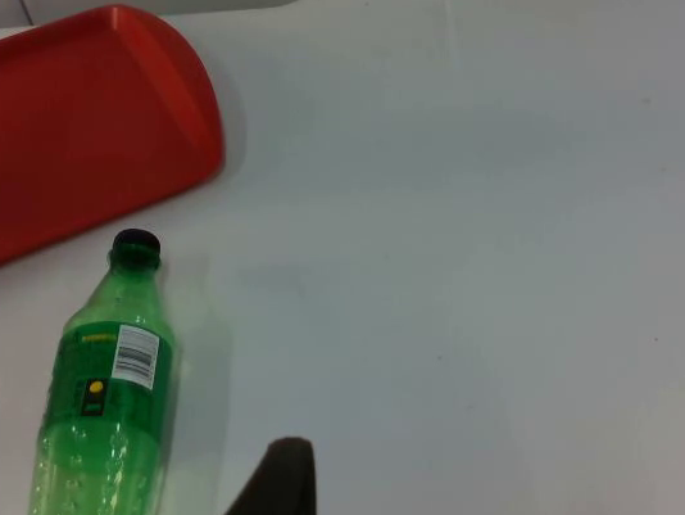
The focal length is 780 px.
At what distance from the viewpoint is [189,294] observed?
1.667 feet

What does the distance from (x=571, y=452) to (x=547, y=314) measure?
0.301ft

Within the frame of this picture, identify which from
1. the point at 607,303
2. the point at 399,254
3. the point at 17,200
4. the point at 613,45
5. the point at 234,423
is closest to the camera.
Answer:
the point at 234,423

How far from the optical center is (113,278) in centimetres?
46.9

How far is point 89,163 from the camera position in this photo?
1.954 ft

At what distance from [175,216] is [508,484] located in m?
0.294

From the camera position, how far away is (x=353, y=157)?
0.582 m

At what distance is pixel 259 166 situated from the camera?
584 mm

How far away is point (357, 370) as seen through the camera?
460mm

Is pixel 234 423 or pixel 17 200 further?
pixel 17 200

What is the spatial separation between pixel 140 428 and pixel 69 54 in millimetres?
418

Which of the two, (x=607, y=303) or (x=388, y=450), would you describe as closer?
(x=388, y=450)

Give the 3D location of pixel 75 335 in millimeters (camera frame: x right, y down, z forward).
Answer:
(-143, 42, 422)

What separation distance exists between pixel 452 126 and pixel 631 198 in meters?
0.142

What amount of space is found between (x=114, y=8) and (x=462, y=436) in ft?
1.643

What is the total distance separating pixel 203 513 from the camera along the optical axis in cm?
41.1

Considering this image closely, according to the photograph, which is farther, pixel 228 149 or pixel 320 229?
pixel 228 149

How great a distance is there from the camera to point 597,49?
0.643 metres

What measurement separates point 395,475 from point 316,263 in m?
0.158

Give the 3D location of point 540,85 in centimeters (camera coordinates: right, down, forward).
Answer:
(15.6, -13.5, 61.9)

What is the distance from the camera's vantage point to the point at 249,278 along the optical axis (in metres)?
0.514

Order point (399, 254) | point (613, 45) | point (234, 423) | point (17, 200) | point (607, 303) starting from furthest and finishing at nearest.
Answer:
point (613, 45) > point (17, 200) > point (399, 254) > point (607, 303) > point (234, 423)

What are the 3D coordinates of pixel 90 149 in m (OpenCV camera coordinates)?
(-0.193, -0.082, 0.605)
